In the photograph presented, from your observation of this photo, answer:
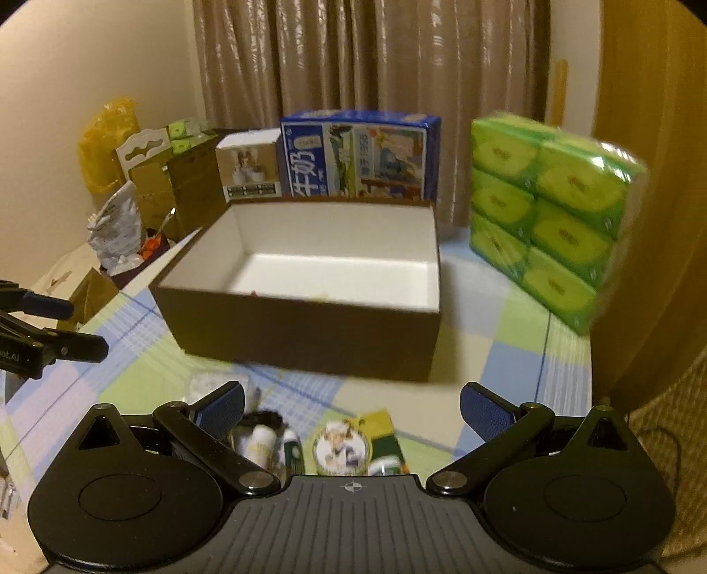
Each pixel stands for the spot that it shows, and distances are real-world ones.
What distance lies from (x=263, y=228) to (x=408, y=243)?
0.809ft

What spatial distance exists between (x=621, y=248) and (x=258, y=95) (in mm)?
1704

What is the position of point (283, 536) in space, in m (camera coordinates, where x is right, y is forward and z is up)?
(-0.011, 0.042, -0.037)

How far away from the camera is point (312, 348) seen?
356 millimetres

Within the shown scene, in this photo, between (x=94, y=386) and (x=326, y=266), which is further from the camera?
(x=326, y=266)

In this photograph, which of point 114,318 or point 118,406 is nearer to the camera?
point 118,406

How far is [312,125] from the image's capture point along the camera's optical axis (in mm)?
507

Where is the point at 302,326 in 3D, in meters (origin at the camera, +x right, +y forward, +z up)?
(-0.050, 0.335, -0.022)

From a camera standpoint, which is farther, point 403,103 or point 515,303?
point 403,103

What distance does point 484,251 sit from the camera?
53.2cm

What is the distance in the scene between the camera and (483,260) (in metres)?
0.544

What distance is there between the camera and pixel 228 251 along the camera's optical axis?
0.528 meters

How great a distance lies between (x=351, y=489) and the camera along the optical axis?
0.181 ft

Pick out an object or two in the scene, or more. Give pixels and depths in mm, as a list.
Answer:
- white bottle [261, 444]: 297 mm
- brown box [305, 336]: 344 mm
- green tissue pack [553, 221]: 371 mm

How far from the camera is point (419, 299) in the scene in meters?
0.476

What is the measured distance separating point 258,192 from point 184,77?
1.647 m

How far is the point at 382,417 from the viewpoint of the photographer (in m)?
0.336

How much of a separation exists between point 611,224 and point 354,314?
31.3cm
